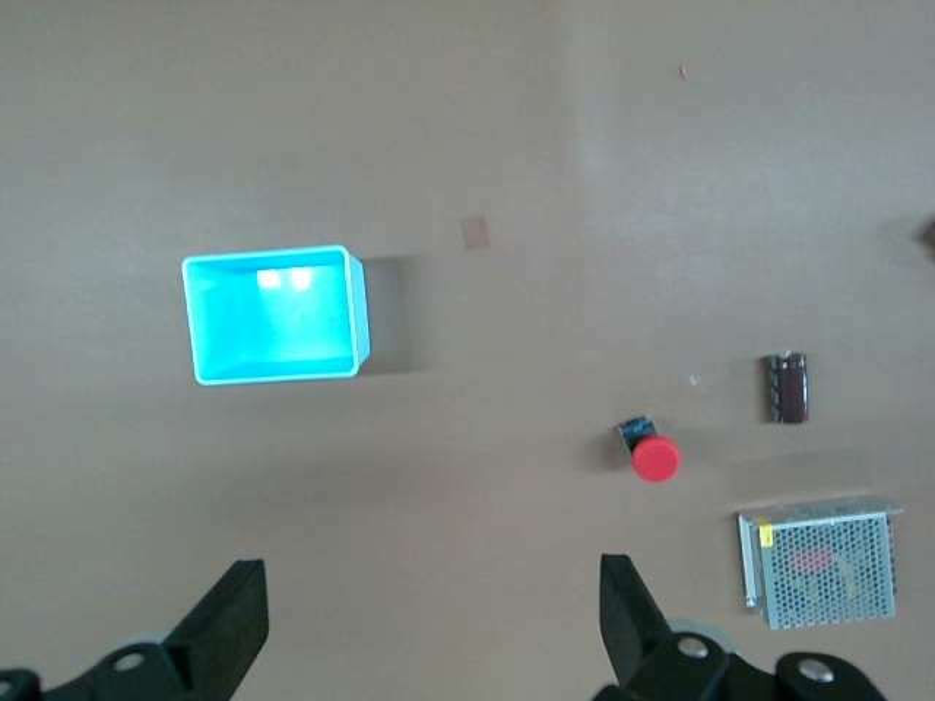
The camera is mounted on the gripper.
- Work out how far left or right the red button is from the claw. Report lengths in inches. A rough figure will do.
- 6 inches right
